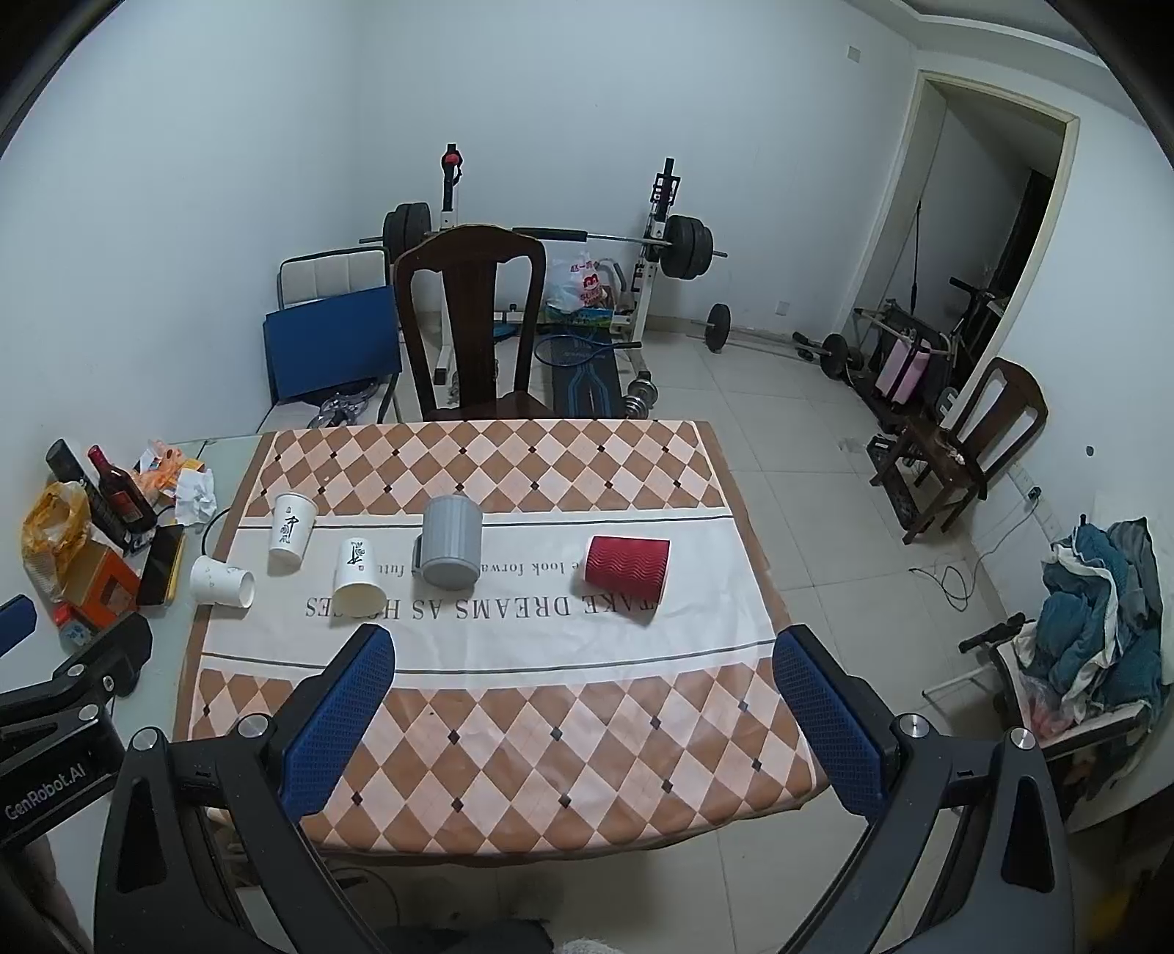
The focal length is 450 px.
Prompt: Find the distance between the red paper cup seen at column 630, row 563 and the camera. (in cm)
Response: Roughly 58.0 cm.

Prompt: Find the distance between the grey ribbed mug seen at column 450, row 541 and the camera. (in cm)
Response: Roughly 55.9 cm.

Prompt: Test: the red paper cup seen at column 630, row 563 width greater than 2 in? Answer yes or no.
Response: Yes.

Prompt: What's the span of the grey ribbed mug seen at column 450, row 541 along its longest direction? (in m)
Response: Roughly 0.129 m.

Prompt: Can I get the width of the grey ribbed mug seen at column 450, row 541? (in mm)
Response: Roughly 86 mm.

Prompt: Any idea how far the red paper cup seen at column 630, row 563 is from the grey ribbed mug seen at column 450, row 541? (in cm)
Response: Roughly 23.3 cm.

